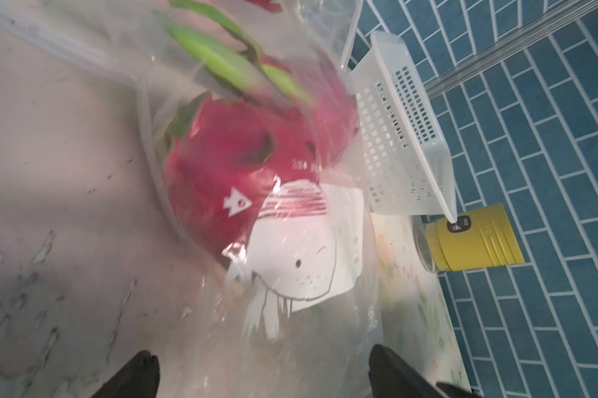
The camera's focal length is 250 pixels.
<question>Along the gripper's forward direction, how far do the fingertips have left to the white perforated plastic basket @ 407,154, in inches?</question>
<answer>10.4</answer>
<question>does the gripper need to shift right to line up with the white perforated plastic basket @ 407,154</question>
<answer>yes</answer>
